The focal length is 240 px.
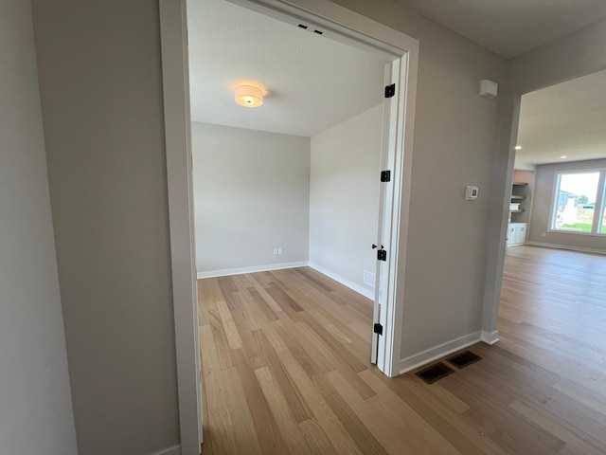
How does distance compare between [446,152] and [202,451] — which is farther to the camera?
[446,152]

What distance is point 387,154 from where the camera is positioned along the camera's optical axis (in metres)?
1.73

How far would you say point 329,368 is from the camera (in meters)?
1.89

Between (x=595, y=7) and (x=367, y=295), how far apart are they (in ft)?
10.1

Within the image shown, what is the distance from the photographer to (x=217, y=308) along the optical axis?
2.90 metres

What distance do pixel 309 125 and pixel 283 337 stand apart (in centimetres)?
316

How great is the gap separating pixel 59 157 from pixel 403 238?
187 cm

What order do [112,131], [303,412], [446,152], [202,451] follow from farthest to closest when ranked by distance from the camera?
1. [446,152]
2. [303,412]
3. [202,451]
4. [112,131]

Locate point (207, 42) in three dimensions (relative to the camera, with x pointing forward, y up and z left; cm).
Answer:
(179, 141, 73)

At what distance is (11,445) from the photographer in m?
0.62

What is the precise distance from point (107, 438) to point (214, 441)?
20.6 inches

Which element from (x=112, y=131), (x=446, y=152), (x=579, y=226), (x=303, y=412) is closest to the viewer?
(x=112, y=131)

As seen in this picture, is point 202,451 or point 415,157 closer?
point 202,451

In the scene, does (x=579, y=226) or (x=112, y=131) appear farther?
(x=579, y=226)

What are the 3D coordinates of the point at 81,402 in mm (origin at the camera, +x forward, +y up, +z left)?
(1008, -749, 948)

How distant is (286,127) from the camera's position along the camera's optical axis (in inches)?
156

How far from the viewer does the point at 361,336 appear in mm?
2346

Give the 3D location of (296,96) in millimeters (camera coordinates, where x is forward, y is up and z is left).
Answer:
(2725, 1520, 71)

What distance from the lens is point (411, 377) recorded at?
181 cm

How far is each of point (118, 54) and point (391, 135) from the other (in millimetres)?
1550

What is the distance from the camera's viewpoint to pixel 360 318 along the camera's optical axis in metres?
2.69

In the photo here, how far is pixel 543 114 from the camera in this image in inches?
126

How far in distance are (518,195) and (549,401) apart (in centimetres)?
882
